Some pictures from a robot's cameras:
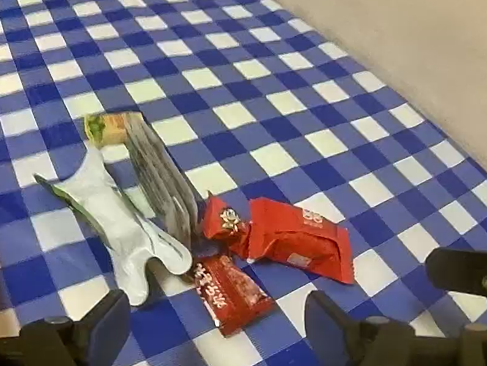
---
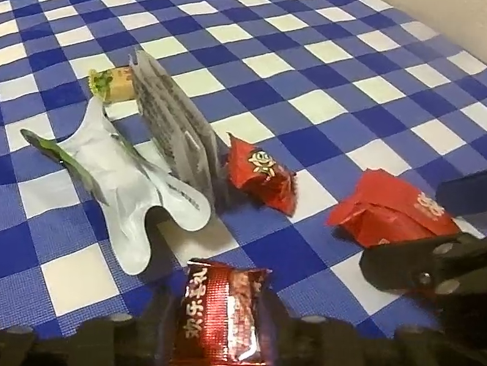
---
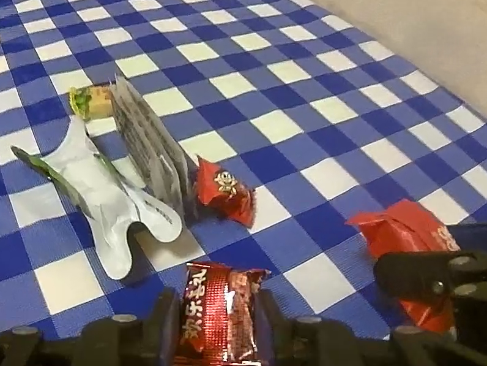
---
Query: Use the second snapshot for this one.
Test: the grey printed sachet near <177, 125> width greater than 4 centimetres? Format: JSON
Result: {"result": false}
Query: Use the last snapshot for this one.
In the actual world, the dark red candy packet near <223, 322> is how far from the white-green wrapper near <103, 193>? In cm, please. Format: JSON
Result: {"result_cm": 9.9}
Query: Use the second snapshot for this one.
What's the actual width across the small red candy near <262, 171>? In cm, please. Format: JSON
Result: {"result_cm": 2.0}
